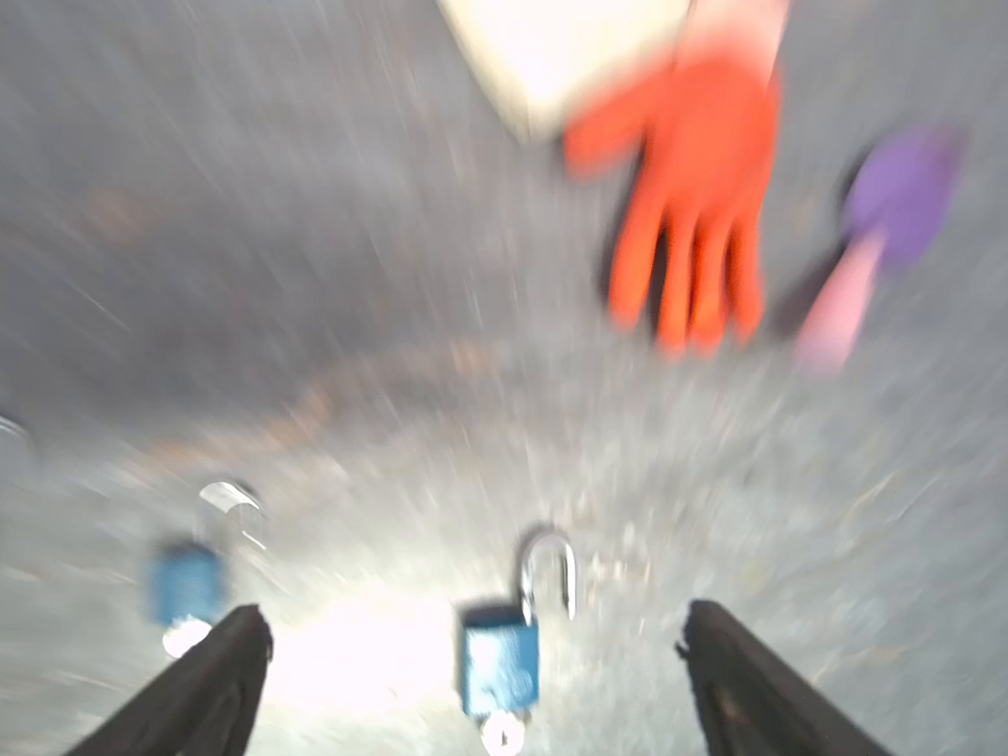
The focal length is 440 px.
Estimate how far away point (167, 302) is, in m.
0.195
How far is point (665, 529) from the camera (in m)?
0.248
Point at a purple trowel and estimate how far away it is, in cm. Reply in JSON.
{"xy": [897, 203], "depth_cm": 29.9}
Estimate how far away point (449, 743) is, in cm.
21.0
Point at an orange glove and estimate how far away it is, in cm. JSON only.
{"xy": [698, 110], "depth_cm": 24.9}
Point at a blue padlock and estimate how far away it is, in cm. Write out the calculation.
Pixel: (498, 631)
Edges: (465, 619), (539, 649)
Apparent size = √((539 - 465)² + (649 - 619)²) = 80 px
Real size ≈ 4.1 cm
Depth = focal length · real size / apparent size = 440 · 4.1 / 80 = 22.5 cm
